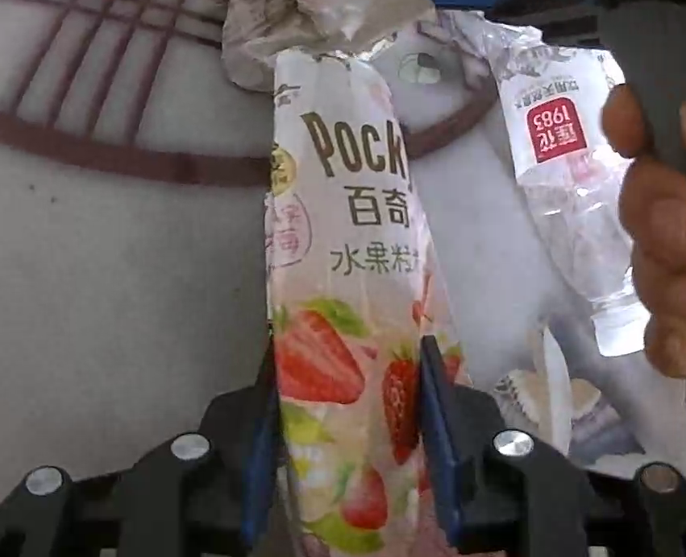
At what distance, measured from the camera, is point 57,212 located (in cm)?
12.6

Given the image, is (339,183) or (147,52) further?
(147,52)

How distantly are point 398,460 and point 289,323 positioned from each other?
0.121 ft

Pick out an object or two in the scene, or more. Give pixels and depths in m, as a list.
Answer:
- pink Pocky strawberry wrapper [351,303]: 0.104 m

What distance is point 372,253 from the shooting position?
109 mm

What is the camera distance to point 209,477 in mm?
78

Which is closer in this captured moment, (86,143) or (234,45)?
(86,143)

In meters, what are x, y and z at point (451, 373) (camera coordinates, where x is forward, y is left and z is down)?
(0.122, -0.027, 0.024)

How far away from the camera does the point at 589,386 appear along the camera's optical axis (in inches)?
7.78

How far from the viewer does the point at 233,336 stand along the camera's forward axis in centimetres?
13.9

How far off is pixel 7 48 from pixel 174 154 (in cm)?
7.8

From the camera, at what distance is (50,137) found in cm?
13.2

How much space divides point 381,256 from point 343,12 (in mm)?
89

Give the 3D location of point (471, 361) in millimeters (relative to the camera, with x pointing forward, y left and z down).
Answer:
(174, -46, 30)

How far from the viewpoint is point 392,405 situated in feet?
0.333

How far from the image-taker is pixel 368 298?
106 millimetres
